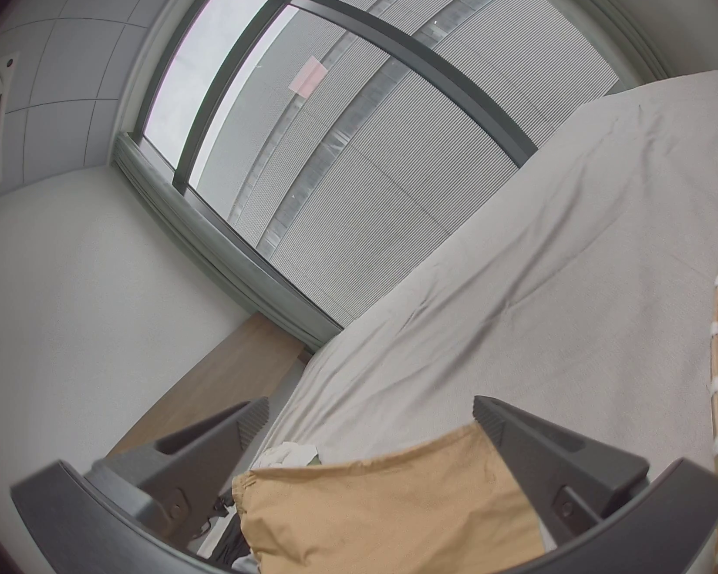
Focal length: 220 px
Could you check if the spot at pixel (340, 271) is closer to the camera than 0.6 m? No
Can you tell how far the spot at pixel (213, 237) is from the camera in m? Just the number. 1.23
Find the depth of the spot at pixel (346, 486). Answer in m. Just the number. 0.29
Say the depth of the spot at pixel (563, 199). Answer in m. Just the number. 0.34
